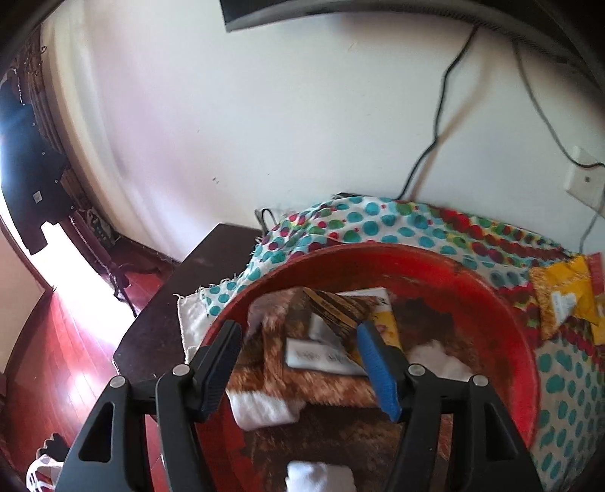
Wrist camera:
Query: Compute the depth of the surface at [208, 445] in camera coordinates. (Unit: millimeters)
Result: Close to 141 millimeters.
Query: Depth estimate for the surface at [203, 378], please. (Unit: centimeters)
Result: Looks like 6.7 centimeters.
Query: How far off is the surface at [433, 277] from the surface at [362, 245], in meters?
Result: About 0.091 meters, straight-line.
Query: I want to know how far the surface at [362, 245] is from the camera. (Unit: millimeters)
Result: 249 millimeters from the camera.
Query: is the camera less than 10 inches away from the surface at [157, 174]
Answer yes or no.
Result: no
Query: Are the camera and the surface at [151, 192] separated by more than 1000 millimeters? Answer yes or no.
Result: no
